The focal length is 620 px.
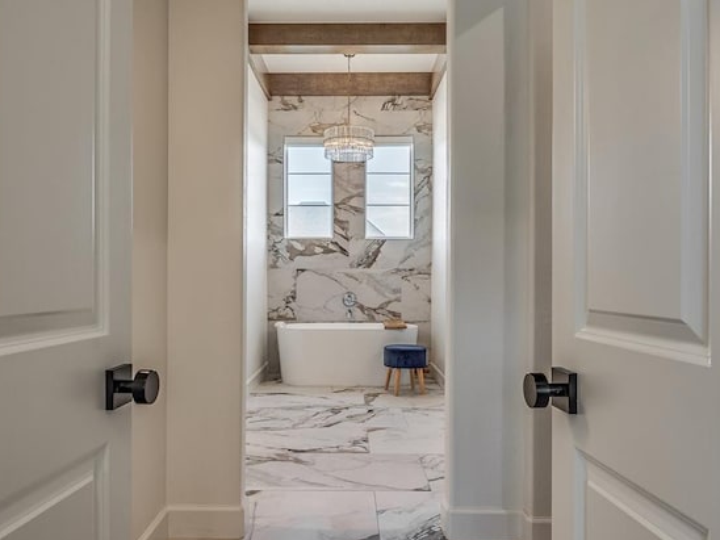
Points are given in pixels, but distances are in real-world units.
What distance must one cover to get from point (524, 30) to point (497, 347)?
1331mm

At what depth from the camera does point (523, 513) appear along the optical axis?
262 cm

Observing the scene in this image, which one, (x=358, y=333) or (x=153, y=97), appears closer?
(x=153, y=97)

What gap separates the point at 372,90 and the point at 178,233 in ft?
16.0

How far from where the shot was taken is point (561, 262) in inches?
42.7

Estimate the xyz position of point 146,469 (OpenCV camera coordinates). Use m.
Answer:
(-0.81, 0.76, 2.34)

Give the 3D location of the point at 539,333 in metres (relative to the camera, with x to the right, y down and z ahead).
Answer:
(0.73, 0.26, 2.56)

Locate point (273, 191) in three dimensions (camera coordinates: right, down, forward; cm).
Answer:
(-100, -91, 722)

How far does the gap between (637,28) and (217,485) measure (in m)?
2.35

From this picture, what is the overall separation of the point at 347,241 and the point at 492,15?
468 centimetres

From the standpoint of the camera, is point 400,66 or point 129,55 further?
point 400,66

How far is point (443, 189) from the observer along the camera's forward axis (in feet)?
21.0

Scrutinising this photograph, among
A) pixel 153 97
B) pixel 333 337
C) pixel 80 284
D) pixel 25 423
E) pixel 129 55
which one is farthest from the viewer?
pixel 333 337

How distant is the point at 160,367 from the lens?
2.53 m

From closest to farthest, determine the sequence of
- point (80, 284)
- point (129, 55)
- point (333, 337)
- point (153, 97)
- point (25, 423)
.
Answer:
1. point (25, 423)
2. point (80, 284)
3. point (129, 55)
4. point (153, 97)
5. point (333, 337)

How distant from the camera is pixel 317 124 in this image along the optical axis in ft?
23.7

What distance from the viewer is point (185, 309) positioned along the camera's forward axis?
2.60 metres

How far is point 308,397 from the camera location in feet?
18.9

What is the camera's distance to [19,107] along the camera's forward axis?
2.47 ft

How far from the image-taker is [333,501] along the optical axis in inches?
120

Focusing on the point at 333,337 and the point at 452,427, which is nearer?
the point at 452,427

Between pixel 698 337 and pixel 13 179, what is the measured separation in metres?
0.82

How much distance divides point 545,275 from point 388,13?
3.40 meters
